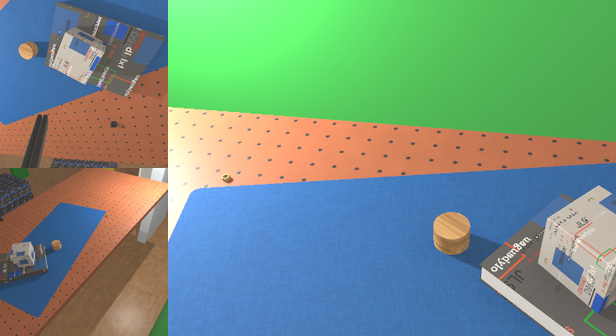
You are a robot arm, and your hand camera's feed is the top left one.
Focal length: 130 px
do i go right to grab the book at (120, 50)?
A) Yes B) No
A)
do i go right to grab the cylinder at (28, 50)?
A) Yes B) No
B)
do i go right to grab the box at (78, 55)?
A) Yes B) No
A)
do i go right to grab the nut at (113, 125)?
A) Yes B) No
A)
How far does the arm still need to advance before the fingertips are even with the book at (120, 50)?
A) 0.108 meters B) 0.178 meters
B)
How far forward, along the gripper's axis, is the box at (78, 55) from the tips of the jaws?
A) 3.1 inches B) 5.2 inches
B)
